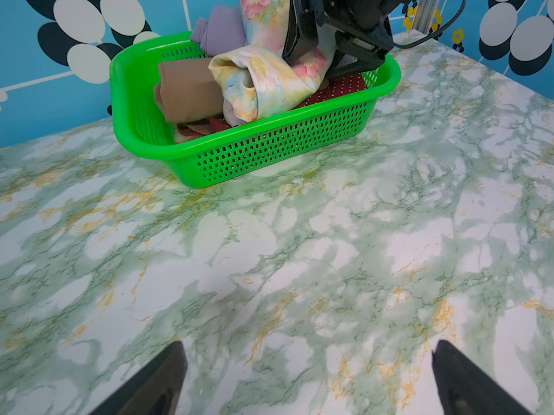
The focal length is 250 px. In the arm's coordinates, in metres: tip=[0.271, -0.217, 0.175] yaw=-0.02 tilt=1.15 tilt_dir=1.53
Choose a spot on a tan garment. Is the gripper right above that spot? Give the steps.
Tan garment: pixel (188, 92)
Spot straight below the gripper: (298, 396)
Error right in the image ≈ -0.146 m
Error up in the image ≈ 0.294 m
Image right, in the arm's axes = (cos(yaw), sin(yaw)) = (cos(-0.02), sin(-0.02)) = (1.000, -0.020)
Image up, in the arm's axes = (-sin(yaw), cos(yaw)) = (0.020, 1.000)
Move = error right × image right + error up × image up = -0.146 × (1.000, -0.020) + 0.294 × (0.020, 1.000) = (-0.140, 0.297) m
Target = tip + move = (0.271, -0.217) + (-0.140, 0.297) = (0.131, 0.080) m
Length of the move = √((-0.140)² + 0.297²) = 0.328 m
Lined up (within 0.02 m)? 0.328 ≥ 0.02, so no
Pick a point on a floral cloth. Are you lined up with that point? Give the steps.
Floral cloth: pixel (263, 86)
Spot straight below the gripper: (298, 396)
Error right in the image ≈ -0.044 m
Error up in the image ≈ 0.264 m
Image right, in the arm's axes = (cos(yaw), sin(yaw)) = (cos(-0.02), sin(-0.02)) = (1.000, -0.020)
Image up, in the arm's axes = (-sin(yaw), cos(yaw)) = (0.020, 1.000)
Move = error right × image right + error up × image up = -0.044 × (1.000, -0.020) + 0.264 × (0.020, 1.000) = (-0.039, 0.265) m
Target = tip + move = (0.271, -0.217) + (-0.039, 0.265) = (0.232, 0.048) m
Length of the move = √((-0.039)² + 0.265²) = 0.268 m
Lined up (within 0.02 m)? 0.268 ≥ 0.02, so no
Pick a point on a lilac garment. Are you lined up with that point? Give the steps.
Lilac garment: pixel (218, 35)
Spot straight below the gripper: (298, 396)
Error right in the image ≈ -0.123 m
Error up in the image ≈ 0.397 m
Image right, in the arm's axes = (cos(yaw), sin(yaw)) = (cos(-0.02), sin(-0.02)) = (1.000, -0.020)
Image up, in the arm's axes = (-sin(yaw), cos(yaw)) = (0.020, 1.000)
Move = error right × image right + error up × image up = -0.123 × (1.000, -0.020) + 0.397 × (0.020, 1.000) = (-0.115, 0.399) m
Target = tip + move = (0.271, -0.217) + (-0.115, 0.399) = (0.156, 0.182) m
Length of the move = √((-0.115)² + 0.399²) = 0.415 m
Lined up (within 0.02 m)? 0.415 ≥ 0.02, so no
